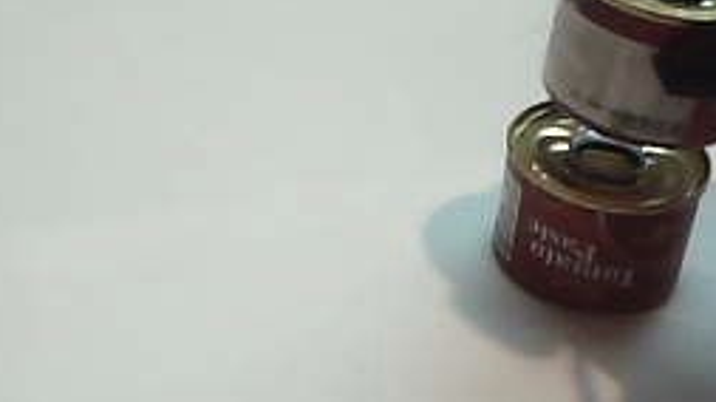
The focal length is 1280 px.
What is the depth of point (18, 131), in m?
0.410
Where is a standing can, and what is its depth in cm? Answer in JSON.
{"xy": [592, 227], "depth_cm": 33.3}
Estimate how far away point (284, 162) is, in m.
0.403
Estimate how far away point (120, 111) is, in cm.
42.5
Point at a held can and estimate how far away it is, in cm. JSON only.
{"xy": [643, 29], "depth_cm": 30.6}
